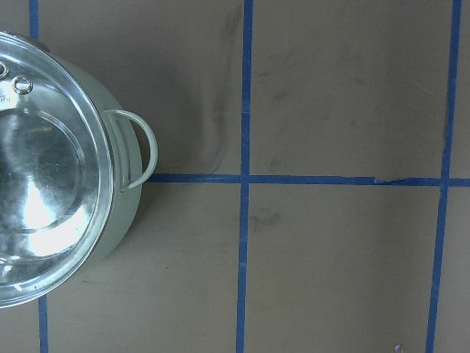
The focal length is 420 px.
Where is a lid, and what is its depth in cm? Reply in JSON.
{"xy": [21, 173], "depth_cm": 42.1}
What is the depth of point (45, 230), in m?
0.44
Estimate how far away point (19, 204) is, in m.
0.43
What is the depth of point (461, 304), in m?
0.52
